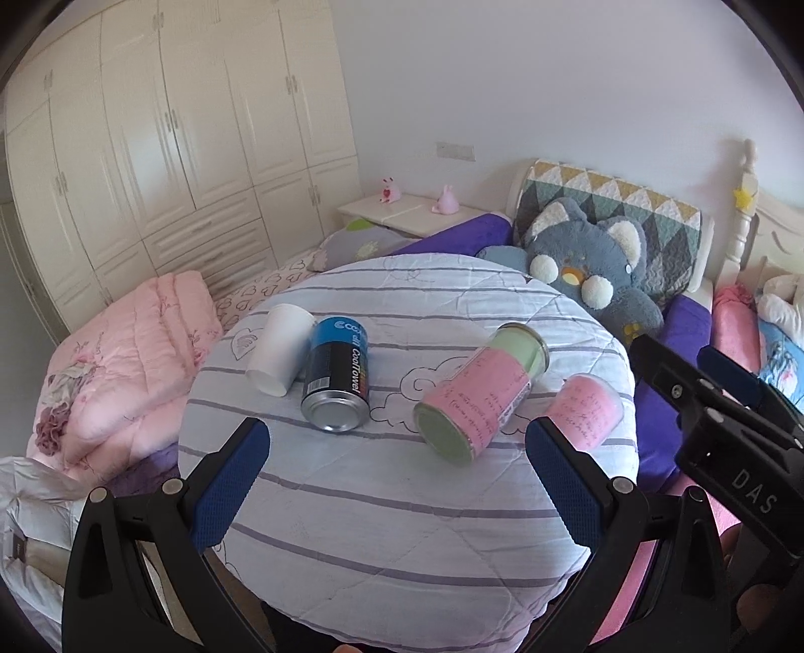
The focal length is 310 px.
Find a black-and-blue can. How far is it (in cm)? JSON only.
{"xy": [336, 382], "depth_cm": 26.9}
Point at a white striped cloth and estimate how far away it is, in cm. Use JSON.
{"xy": [375, 543], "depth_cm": 19.9}
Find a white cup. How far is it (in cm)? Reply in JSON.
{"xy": [280, 352], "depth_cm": 32.6}
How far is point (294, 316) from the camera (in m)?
0.351
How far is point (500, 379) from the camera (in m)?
0.245
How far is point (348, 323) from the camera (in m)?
0.337
